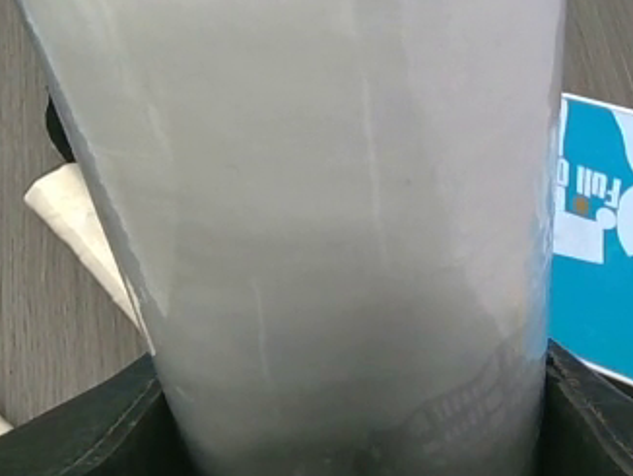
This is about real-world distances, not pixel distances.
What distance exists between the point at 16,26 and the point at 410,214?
0.394m

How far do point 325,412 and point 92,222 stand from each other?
289 mm

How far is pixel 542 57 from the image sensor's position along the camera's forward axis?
7.9cm

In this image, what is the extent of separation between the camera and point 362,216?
3.00 inches

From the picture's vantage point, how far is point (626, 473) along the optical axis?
8.2 centimetres

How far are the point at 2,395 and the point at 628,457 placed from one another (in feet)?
1.043

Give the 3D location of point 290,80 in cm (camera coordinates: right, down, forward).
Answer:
(-0.2, -1.4, 6.8)

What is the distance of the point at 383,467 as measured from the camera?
0.316ft

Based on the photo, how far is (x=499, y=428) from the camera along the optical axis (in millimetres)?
101

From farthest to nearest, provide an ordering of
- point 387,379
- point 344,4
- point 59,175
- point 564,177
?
point 564,177 → point 59,175 → point 387,379 → point 344,4

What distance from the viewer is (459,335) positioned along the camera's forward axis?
8.8cm

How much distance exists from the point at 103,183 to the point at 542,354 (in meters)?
0.066

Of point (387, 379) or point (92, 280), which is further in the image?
point (92, 280)

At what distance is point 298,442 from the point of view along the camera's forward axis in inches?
3.71

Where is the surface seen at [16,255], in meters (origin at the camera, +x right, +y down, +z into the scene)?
(-0.140, 0.009, 0.371)

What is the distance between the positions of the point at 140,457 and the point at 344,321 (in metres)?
0.036

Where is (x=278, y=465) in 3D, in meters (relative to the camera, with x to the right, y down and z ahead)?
(-0.005, 0.029, 0.098)

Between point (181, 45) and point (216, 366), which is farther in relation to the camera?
point (216, 366)

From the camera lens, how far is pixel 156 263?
8.5 cm

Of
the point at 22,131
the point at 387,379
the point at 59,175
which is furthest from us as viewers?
the point at 22,131

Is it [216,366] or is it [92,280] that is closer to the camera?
[216,366]

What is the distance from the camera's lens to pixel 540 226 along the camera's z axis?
0.092m
